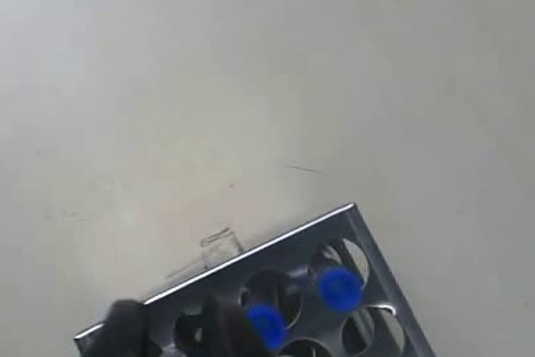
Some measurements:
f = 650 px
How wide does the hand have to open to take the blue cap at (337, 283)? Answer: I'd say 13mm.
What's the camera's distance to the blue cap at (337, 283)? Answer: About 192mm from the camera.
